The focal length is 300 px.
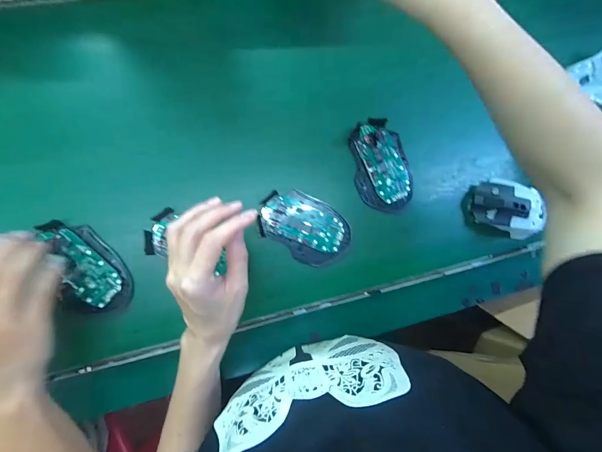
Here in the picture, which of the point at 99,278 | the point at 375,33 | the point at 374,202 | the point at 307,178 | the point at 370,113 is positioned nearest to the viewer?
the point at 99,278

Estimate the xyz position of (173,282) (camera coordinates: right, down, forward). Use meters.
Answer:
(-0.104, 0.046, 0.248)

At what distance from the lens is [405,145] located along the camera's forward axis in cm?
50.8

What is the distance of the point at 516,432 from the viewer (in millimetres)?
192

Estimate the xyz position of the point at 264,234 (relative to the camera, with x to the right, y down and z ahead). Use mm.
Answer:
(-44, 10, 361)

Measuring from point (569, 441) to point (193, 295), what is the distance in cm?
26.0

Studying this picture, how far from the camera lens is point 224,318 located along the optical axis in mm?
264

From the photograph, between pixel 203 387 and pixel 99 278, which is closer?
pixel 203 387

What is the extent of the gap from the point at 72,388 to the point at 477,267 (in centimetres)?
48.0

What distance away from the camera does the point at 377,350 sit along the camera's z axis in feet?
0.916

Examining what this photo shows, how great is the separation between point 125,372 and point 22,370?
96 millimetres

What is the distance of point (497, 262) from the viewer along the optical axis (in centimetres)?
39.5

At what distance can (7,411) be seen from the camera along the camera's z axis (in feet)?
0.808

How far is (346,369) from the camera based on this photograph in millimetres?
264

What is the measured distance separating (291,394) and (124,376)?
20.0 cm

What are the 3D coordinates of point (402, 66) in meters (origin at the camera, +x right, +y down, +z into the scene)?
(0.156, -0.245, 0.466)

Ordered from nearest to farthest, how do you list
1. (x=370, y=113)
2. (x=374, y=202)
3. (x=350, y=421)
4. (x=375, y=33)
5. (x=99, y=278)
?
(x=350, y=421), (x=99, y=278), (x=374, y=202), (x=375, y=33), (x=370, y=113)

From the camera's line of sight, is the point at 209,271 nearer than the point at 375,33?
Yes

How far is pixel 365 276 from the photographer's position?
1.776 feet

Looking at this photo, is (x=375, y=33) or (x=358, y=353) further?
(x=375, y=33)

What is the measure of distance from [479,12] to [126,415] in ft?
2.763

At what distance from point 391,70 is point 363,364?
0.432 metres

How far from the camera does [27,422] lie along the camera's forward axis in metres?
0.251
